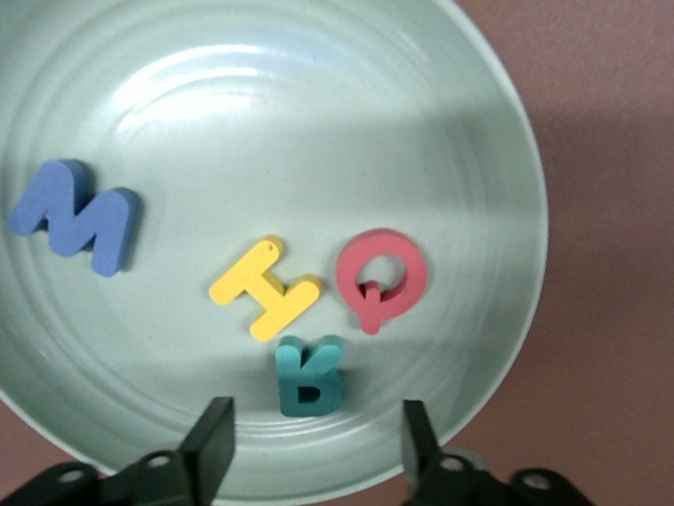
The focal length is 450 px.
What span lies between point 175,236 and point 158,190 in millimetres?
17

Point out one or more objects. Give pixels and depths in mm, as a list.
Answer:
- teal letter (310,375): 173 mm

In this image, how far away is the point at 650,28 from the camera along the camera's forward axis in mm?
145

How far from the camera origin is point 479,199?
15.2cm

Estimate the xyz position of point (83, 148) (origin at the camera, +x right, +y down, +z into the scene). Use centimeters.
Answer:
(-8.7, -3.6, 15.5)

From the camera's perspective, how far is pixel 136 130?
153 mm

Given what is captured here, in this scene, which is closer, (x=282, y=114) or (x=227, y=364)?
(x=282, y=114)

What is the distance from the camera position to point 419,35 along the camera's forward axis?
131 mm

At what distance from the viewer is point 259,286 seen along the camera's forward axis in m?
0.161

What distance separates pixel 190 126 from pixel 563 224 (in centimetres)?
13.8

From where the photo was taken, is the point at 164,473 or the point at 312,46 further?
the point at 312,46

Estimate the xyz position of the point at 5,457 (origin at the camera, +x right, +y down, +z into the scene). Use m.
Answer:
(-0.148, 0.091, 0.199)

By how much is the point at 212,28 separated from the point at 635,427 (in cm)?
23.2

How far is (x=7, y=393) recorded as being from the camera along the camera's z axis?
6.26 inches

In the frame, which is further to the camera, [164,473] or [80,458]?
[80,458]

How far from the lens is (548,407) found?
0.189 m

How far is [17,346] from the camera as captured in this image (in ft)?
0.540

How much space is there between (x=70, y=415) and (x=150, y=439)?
1.22 inches
